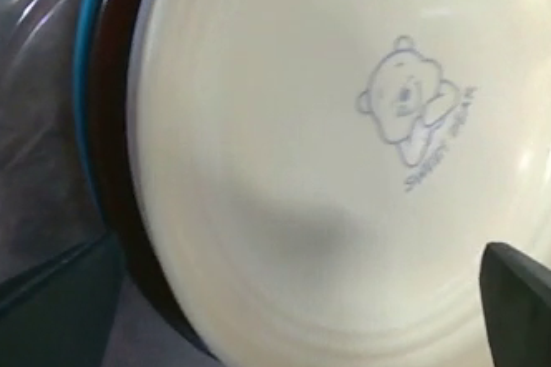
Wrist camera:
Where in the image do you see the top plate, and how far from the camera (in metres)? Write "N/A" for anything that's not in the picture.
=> (385,88), 0.211 m
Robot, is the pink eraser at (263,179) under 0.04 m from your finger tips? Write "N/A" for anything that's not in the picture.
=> N/A
